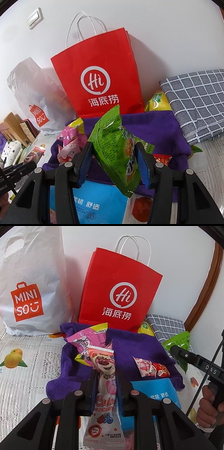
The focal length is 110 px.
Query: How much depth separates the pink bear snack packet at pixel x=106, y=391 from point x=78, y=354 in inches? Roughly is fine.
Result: 6 inches
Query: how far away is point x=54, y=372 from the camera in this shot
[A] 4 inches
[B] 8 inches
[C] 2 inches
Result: B
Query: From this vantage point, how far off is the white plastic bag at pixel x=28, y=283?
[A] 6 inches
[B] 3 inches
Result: A
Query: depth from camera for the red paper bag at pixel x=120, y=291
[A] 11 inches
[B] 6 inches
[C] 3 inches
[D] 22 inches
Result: A
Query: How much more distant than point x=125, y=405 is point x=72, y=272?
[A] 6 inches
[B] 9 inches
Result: B
